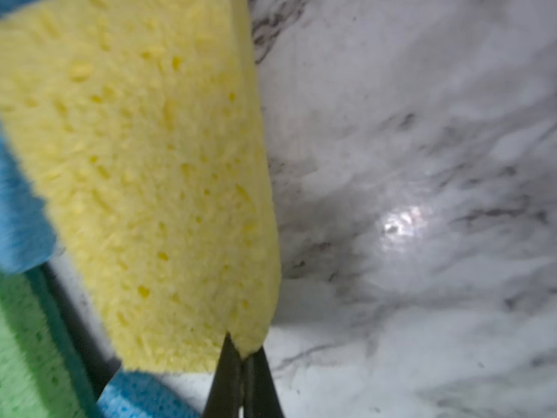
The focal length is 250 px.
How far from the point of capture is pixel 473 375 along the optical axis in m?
0.098

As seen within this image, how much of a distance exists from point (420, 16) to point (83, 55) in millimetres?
87

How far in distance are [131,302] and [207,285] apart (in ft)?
0.098

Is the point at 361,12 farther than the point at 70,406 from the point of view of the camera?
No

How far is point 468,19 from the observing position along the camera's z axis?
7.1cm

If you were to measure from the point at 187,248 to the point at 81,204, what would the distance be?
0.112 ft

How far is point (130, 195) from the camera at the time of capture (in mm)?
68

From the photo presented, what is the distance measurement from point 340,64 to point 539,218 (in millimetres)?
69

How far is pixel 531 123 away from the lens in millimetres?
76

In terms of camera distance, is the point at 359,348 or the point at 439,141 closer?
the point at 439,141

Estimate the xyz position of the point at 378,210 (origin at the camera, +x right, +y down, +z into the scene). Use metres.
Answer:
(0.031, 0.000, 0.086)

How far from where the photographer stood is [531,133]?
0.077 metres

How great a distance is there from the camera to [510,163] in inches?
3.12

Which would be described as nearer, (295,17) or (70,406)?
(295,17)

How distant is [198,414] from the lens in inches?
4.80

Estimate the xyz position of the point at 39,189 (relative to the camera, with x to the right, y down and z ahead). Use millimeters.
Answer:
(-73, -5, 67)

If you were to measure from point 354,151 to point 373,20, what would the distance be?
0.108 feet

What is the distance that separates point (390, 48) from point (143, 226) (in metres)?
0.085

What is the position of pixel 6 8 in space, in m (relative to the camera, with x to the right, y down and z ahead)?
(-0.074, -0.051, 0.058)

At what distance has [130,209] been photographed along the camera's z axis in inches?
2.73

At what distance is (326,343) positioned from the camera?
10.3cm
